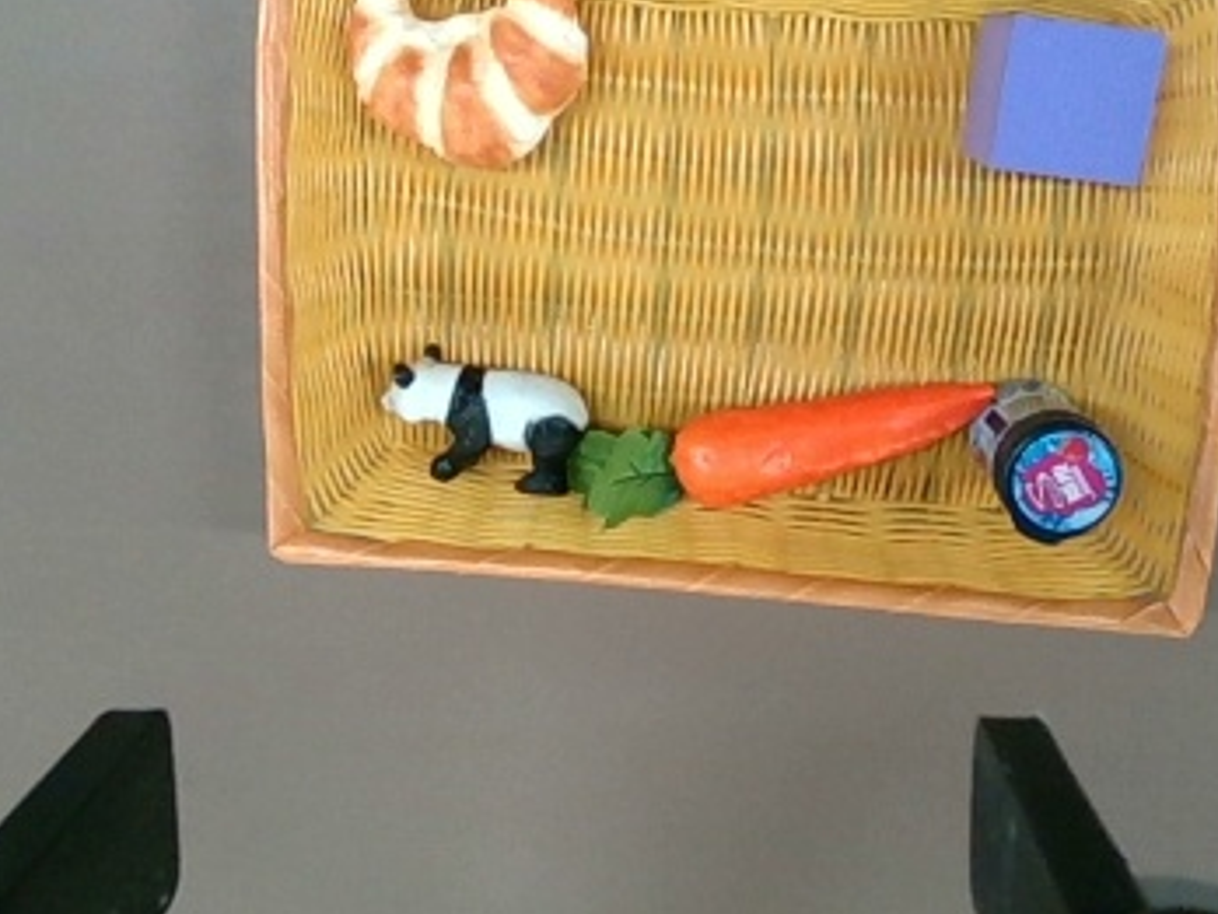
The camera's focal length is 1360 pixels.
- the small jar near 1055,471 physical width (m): 0.047
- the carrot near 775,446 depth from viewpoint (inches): 23.2
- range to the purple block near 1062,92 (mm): 531
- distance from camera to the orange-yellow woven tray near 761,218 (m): 0.604
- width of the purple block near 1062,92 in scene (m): 0.073
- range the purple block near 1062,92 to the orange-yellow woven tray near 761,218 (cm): 14.2
